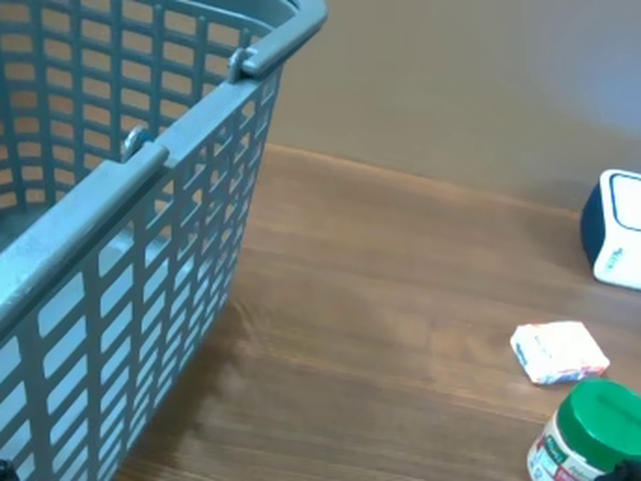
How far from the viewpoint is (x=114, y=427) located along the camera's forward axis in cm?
32.8

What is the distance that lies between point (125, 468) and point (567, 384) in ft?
1.281

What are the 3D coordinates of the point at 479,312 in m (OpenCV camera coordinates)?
(0.162, 0.073, 0.613)

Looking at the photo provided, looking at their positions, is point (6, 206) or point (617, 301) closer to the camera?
point (6, 206)

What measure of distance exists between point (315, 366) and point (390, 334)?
0.285ft

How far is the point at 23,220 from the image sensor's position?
0.559 meters

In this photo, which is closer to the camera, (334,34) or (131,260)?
(131,260)

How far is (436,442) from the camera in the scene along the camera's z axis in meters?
0.477

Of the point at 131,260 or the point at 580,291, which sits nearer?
the point at 131,260

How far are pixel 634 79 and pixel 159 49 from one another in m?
0.545

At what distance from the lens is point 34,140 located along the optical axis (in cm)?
54.1

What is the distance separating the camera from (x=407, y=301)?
23.95 inches

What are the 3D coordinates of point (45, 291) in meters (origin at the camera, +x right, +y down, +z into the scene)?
(-0.077, 0.014, 0.168)

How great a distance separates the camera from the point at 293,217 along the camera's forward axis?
27.25 inches

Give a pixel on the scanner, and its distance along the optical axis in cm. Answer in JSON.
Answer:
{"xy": [636, 230], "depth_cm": 66.9}

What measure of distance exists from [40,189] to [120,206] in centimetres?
42.4

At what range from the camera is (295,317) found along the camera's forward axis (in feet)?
1.850

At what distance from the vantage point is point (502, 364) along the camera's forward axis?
560 millimetres
